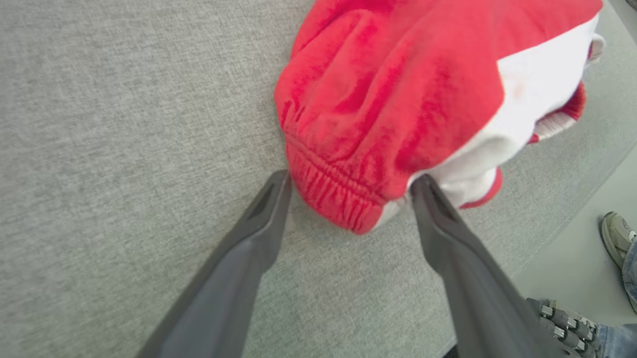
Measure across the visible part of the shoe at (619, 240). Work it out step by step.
Real size ≈ 9.0 cm
Edge pixels: (606, 249), (634, 230)
Size in pixels = √((634 − 606)² + (249 − 230)²) = 34 px
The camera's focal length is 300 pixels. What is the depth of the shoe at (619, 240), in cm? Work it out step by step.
Distance = focal length × real size / size in pixels = 300 × 9.0 / 34 = 79.4 cm
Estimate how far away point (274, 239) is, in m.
0.09
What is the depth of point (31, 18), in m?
0.10
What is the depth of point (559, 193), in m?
0.22
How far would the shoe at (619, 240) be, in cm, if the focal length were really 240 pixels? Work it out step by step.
Distance = focal length × real size / size in pixels = 240 × 9.0 / 34 = 63.5 cm
